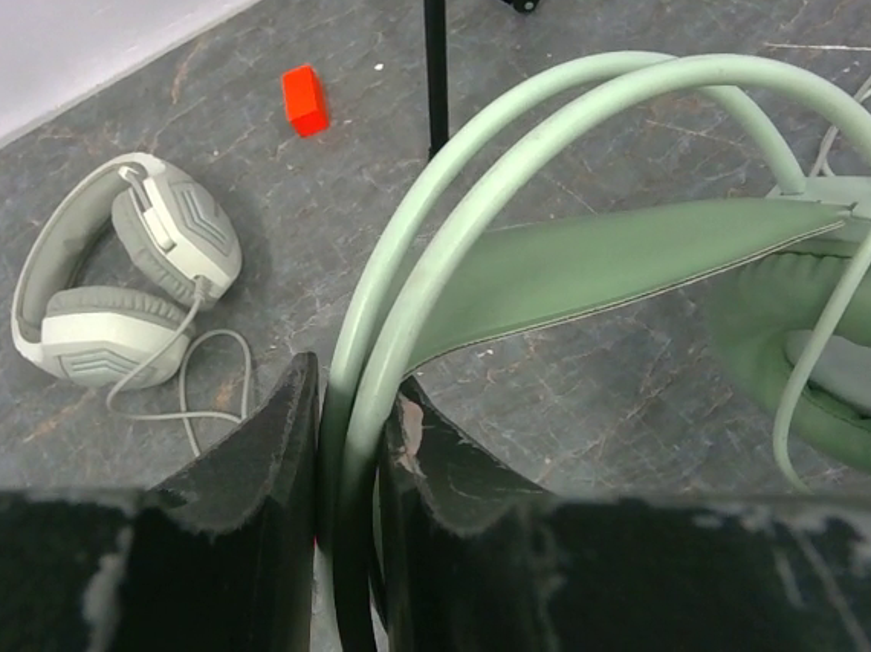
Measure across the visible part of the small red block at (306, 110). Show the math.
Actual size ≈ 5.5 cm
Endpoints: (296, 69), (312, 134)
Apparent size = √((312 − 296)² + (134 − 69)²) = 67 px
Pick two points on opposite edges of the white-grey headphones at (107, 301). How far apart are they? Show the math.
Actual size ≈ 16.5 cm
Endpoints: (60, 376), (188, 176)
Apparent size = √((188 − 60)² + (376 − 176)²) = 237 px
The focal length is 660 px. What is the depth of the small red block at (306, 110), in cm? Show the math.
Depth = focal length × actual size ÷ apparent size = 660 × 5.5 ÷ 67 = 54.2 cm
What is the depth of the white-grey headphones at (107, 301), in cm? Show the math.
Depth = focal length × actual size ÷ apparent size = 660 × 16.5 ÷ 237 = 45.9 cm
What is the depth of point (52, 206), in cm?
62.9
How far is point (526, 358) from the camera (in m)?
0.410
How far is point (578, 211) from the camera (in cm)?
43.4
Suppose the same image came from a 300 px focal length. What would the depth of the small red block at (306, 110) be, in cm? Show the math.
Depth = focal length × actual size ÷ apparent size = 300 × 5.5 ÷ 67 = 24.6 cm
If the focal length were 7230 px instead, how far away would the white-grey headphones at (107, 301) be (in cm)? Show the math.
Depth = focal length × actual size ÷ apparent size = 7230 × 16.5 ÷ 237 = 503.4 cm
